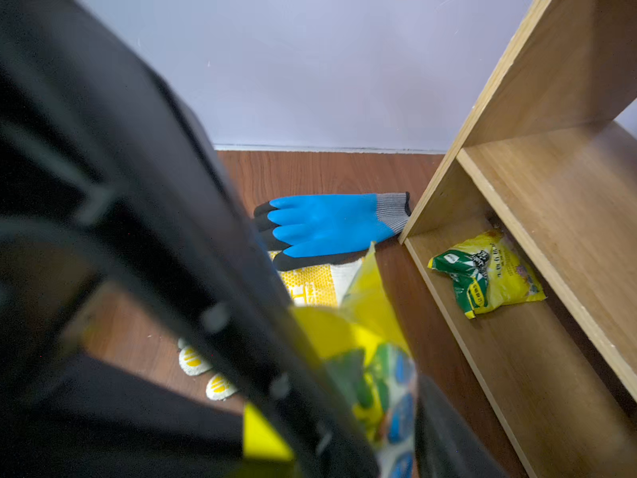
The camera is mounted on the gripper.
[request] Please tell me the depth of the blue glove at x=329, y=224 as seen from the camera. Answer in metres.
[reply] The blue glove at x=329, y=224 sits about 0.394 metres away.
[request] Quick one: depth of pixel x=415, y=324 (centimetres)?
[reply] Somewhere near 34.7 centimetres.
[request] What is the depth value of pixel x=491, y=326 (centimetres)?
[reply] I'd estimate 34.4 centimetres.
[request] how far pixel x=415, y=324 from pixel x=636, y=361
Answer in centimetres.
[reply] Estimated: 20.3 centimetres.
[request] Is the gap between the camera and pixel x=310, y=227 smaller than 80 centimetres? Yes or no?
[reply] Yes
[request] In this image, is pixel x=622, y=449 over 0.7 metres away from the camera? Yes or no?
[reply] No
